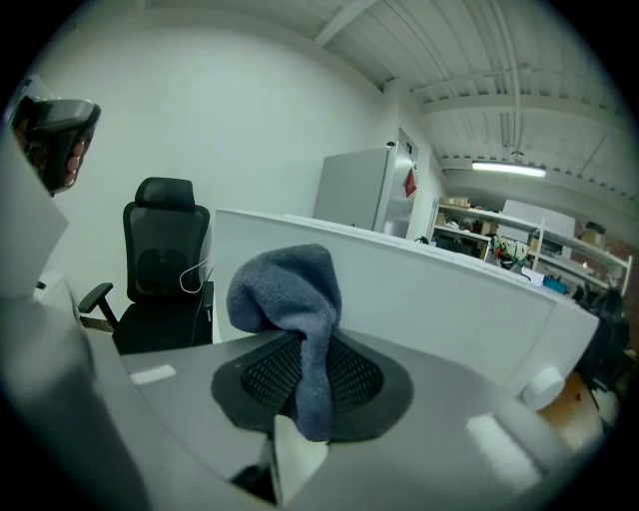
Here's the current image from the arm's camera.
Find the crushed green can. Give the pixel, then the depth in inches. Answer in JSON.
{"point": null, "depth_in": null}
